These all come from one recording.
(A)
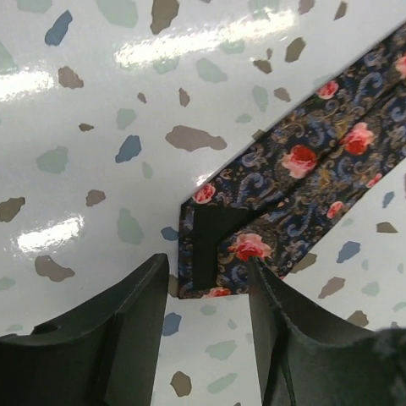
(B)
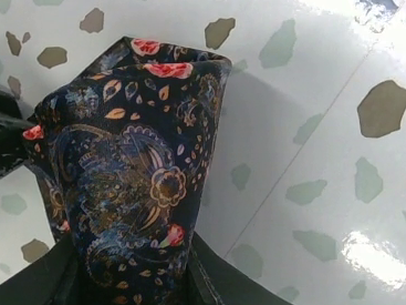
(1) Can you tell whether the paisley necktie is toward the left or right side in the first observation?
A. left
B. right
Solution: B. right
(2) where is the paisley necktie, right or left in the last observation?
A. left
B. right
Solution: A. left
